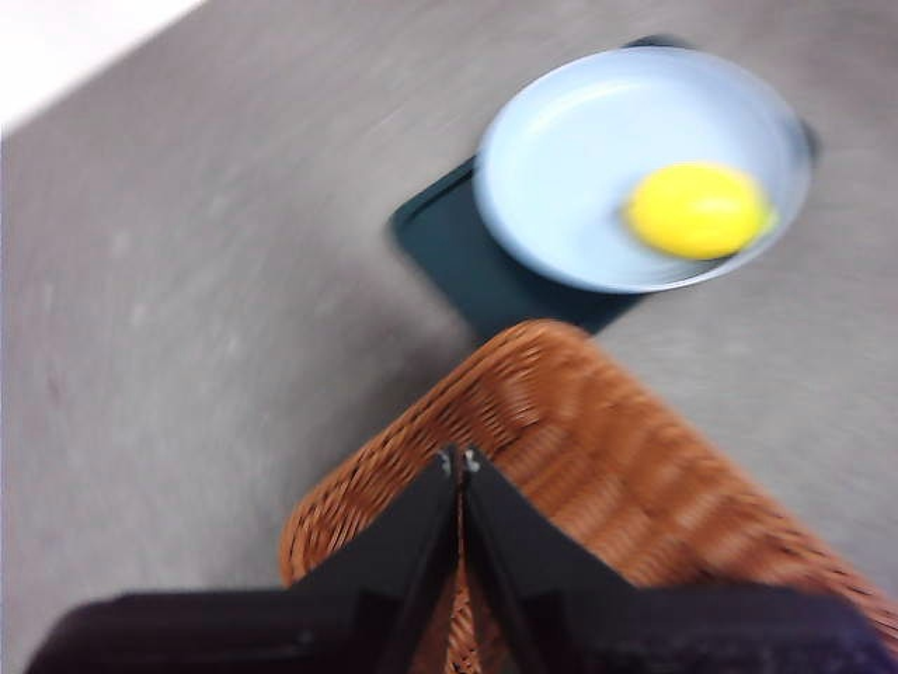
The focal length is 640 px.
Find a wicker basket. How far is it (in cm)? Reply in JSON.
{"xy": [615, 469], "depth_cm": 35.8}
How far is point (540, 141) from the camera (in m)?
0.477
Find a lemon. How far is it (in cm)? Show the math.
Position in the image: (696, 209)
Edges: (626, 211), (771, 211)
Size in the image = 771 - 626 = 145 px
True size ≈ 8.6 cm
Depth = focal length * true size / size in the image = 640 * 8.6 / 145 = 38.0 cm
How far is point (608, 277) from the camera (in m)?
0.417
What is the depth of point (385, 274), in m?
0.458
